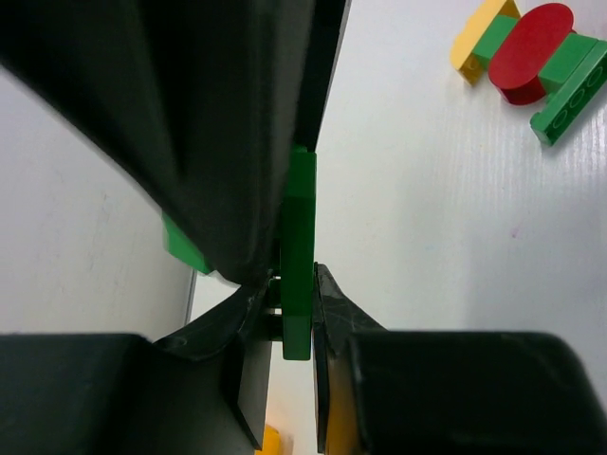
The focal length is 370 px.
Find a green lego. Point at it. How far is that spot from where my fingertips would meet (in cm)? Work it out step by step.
Where the fingertips would meet: pixel (291, 273), depth ≈ 14.9 cm
Green lego: pixel (576, 46), depth ≈ 23.7 cm
Ahead = object depth - fingertip depth = 23.7 - 14.9 = 8.8 cm
Right of the fingertips ≈ 18.1 cm
Down from the fingertips ≈ -13.7 cm
Total distance = √(ahead² + right² + down²) = √(8.8² + 18.1² + (-13.7)²) = 24.3 cm
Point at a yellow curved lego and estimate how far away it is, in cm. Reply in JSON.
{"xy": [465, 62], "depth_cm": 29.1}
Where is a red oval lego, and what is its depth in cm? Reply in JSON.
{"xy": [517, 63], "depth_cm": 26.1}
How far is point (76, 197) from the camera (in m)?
0.509
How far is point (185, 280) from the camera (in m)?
0.625
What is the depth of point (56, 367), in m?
0.032
